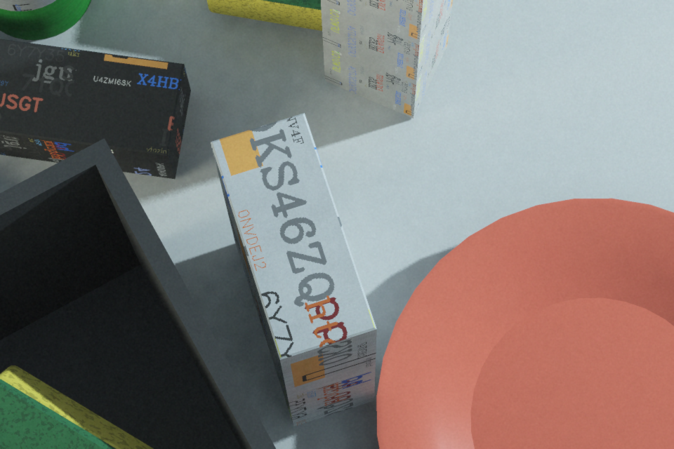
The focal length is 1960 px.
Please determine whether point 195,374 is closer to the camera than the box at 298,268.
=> no
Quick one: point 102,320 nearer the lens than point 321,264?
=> no
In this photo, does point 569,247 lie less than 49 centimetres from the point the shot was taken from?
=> no
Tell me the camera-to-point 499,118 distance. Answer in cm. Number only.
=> 97.3
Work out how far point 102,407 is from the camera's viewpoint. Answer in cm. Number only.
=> 93.4
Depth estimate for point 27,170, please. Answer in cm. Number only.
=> 96.9
